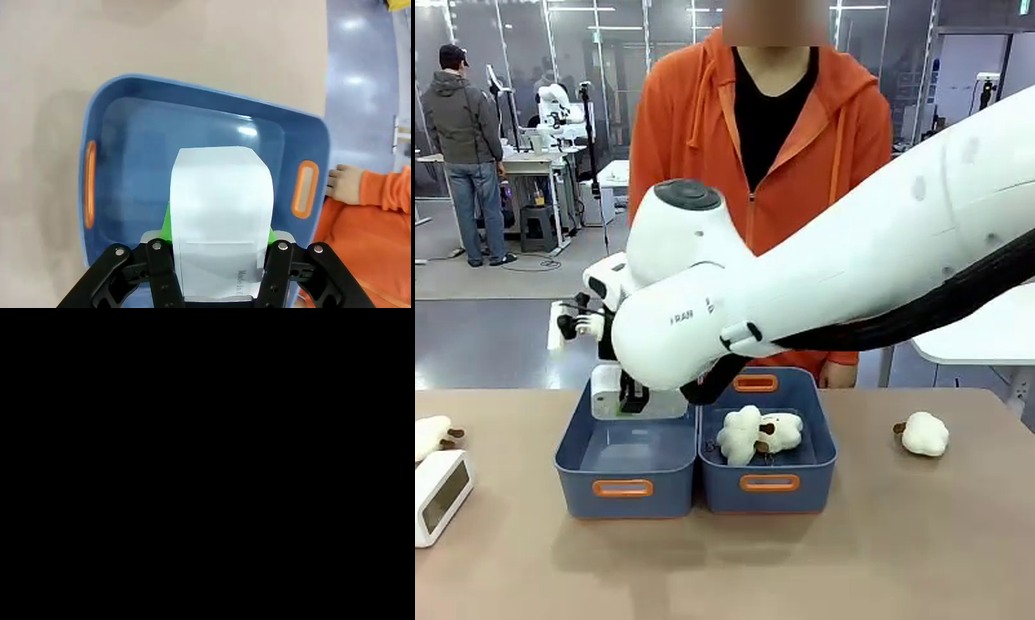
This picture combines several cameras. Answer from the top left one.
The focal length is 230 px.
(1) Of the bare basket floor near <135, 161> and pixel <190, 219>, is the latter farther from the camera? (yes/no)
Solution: no
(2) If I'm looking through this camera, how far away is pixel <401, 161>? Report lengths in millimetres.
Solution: It's roughly 2218 mm from the lens.
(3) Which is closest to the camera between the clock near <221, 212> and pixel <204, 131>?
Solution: The clock near <221, 212>.
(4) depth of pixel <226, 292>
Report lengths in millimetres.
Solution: About 107 mm.
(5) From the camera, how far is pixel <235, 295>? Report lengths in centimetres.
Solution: Roughly 10.7 cm.
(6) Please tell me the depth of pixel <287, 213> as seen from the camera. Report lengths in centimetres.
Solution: Somewhere near 32.9 cm.
